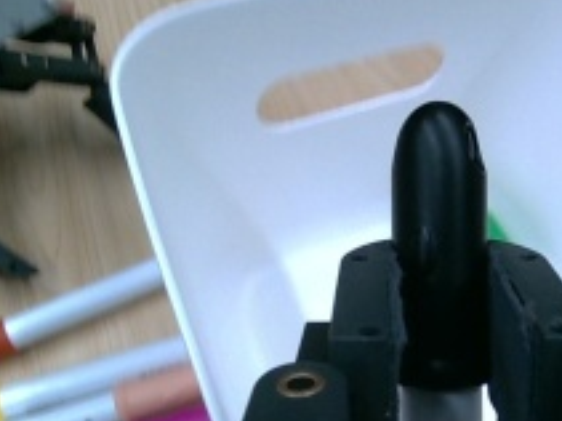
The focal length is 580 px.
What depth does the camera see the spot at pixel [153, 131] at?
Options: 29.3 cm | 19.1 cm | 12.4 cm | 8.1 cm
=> 19.1 cm
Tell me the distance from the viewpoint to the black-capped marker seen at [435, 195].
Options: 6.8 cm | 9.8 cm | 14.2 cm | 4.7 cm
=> 9.8 cm
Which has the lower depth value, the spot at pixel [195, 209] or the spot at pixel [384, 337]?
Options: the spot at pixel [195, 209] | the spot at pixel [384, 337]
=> the spot at pixel [384, 337]
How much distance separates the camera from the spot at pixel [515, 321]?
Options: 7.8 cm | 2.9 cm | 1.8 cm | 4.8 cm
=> 7.8 cm
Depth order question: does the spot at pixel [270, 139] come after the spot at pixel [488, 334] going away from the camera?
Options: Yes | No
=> Yes
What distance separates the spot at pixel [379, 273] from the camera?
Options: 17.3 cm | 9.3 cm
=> 9.3 cm
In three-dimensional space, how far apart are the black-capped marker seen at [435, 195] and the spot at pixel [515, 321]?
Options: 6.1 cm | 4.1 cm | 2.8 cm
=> 2.8 cm
